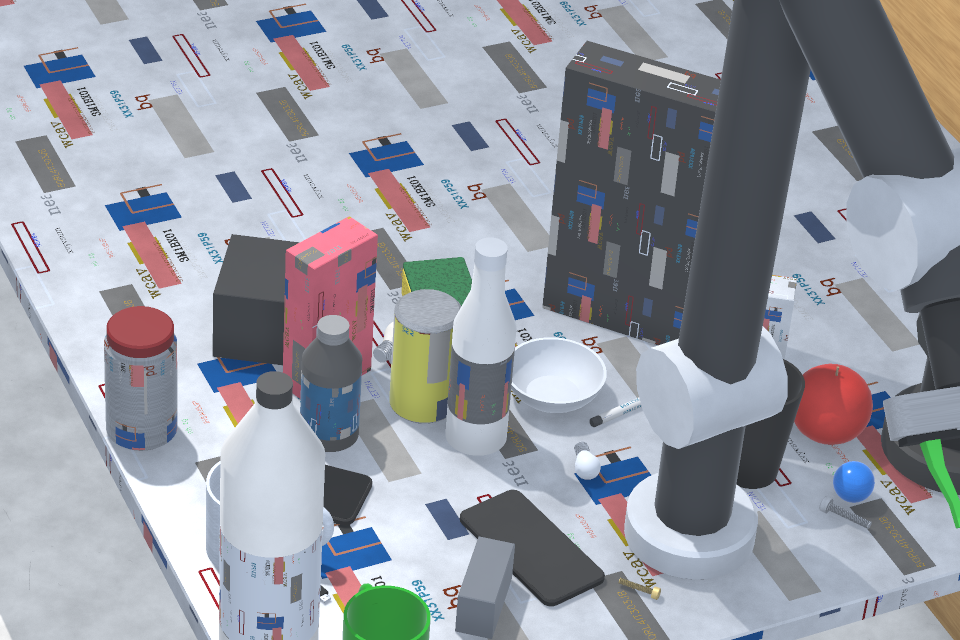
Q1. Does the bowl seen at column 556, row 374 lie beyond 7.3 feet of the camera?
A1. Yep

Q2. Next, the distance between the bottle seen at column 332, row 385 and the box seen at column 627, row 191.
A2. 1.2 feet

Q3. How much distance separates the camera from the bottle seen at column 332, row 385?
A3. 8.9 feet

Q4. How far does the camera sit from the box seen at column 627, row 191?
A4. 9.3 feet

